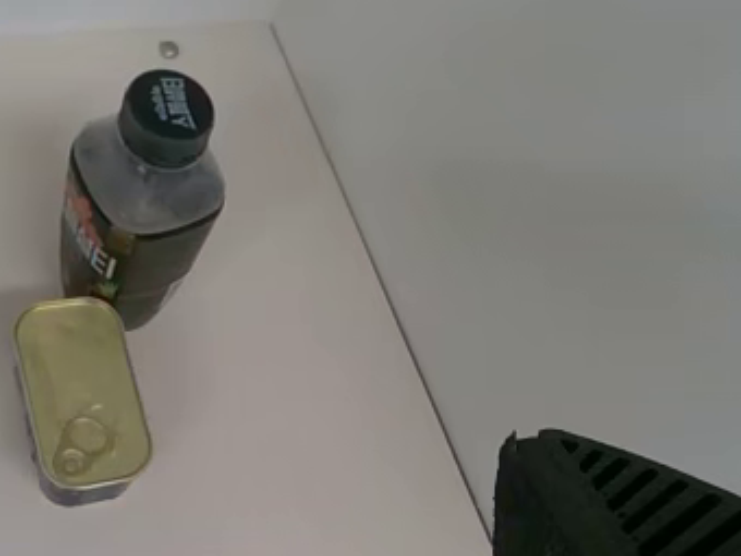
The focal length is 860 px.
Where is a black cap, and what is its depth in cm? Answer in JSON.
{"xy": [166, 110], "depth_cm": 36.3}
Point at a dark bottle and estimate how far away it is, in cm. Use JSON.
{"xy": [142, 201], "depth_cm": 38.6}
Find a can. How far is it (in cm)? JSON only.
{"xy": [83, 413], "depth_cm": 42.7}
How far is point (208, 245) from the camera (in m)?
0.541
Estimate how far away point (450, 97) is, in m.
0.476
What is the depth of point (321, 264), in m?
0.563
